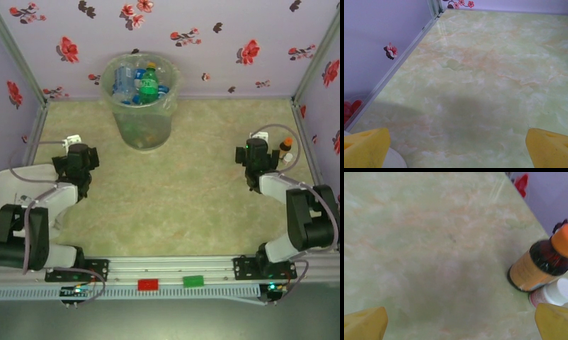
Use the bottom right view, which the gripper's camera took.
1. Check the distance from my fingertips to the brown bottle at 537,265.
roughly 0.108 m
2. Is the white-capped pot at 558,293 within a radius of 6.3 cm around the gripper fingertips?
no
